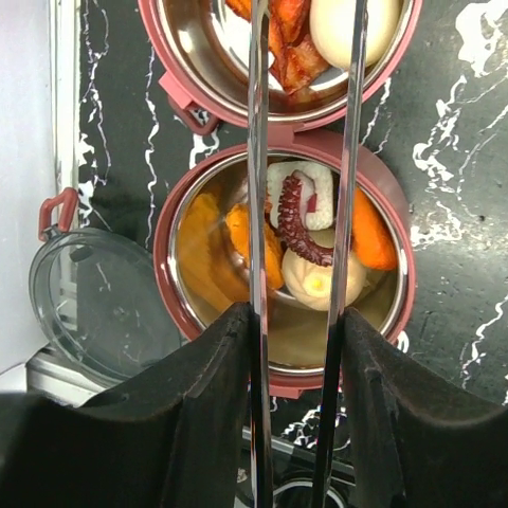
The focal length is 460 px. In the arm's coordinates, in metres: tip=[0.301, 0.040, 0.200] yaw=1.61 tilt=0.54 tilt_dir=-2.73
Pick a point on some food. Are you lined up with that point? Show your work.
Food: pixel (380, 26)
Where the gripper would land: (353, 187)
Error right in the image ≈ 0.015 m
Error up in the image ≈ 0.095 m
Image right, in the arm's axes = (cos(yaw), sin(yaw)) = (cos(1.61), sin(1.61)) = (-0.039, 0.999)
Image up, in the arm's axes = (-sin(yaw), cos(yaw)) = (-0.999, -0.039)
Move = error right · image right + error up · image up = 0.015 · (-0.039, 0.999) + 0.095 · (-0.999, -0.039) = (-0.095, 0.011) m
Target = tip + move = (0.301, 0.040) + (-0.095, 0.011) = (0.206, 0.051) m
Distance to move = √((-0.095)² + 0.011²) = 0.096 m
Lined up (within 0.02 m)? 0.096 ≥ 0.02, so no
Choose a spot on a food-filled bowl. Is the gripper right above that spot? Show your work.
Food-filled bowl: pixel (199, 261)
Where the gripper would land: (353, 187)
Error right in the image ≈ -0.097 m
Error up in the image ≈ -0.044 m
Image right, in the arm's axes = (cos(yaw), sin(yaw)) = (cos(1.61), sin(1.61)) = (-0.039, 0.999)
Image up, in the arm's axes = (-sin(yaw), cos(yaw)) = (-0.999, -0.039)
Move = error right · image right + error up · image up = -0.097 · (-0.039, 0.999) + (-0.044) · (-0.999, -0.039) = (0.048, -0.095) m
Target = tip + move = (0.301, 0.040) + (0.048, -0.095) = (0.349, -0.055) m
Distance to move = √(0.048² + (-0.095)²) = 0.106 m
Lined up (within 0.02 m)? 0.106 ≥ 0.02, so no
